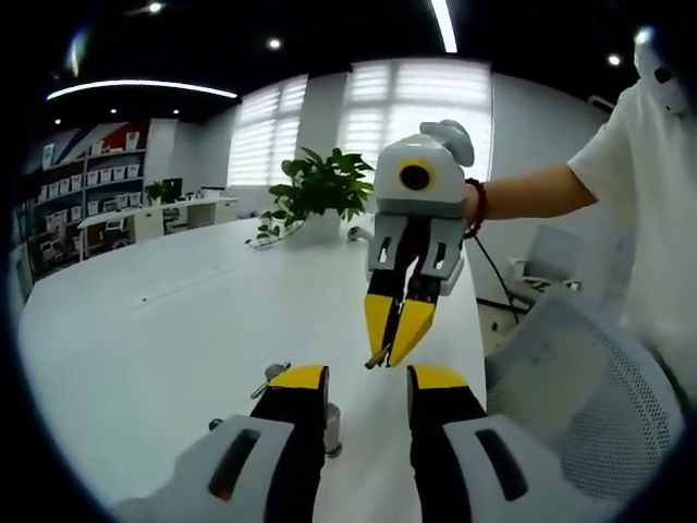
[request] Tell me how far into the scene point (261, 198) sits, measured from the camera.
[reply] 123.4 in
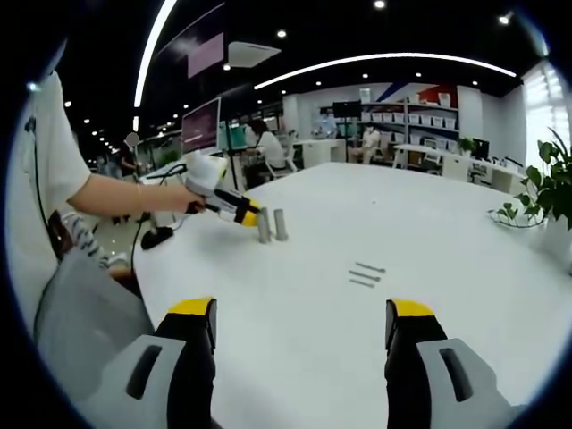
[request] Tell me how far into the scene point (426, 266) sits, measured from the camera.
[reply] 10.3 in
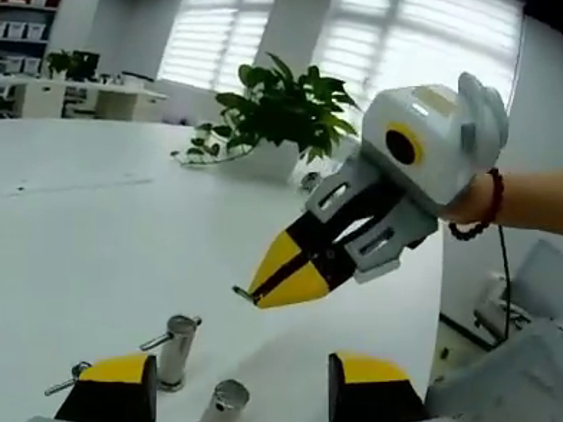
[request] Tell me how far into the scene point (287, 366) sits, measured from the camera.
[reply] 10.1 in
